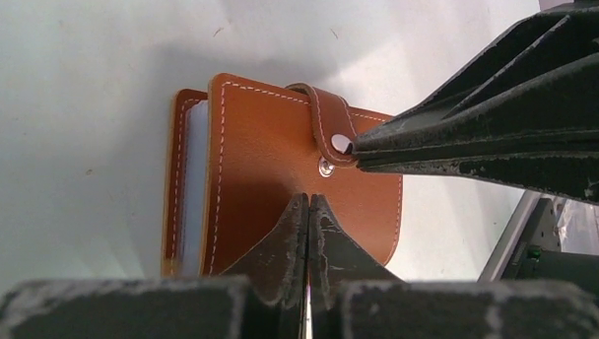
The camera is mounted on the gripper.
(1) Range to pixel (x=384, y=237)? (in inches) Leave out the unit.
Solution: 7
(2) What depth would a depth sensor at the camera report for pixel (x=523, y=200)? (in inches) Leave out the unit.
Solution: 16
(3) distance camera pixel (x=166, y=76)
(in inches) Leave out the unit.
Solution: 6
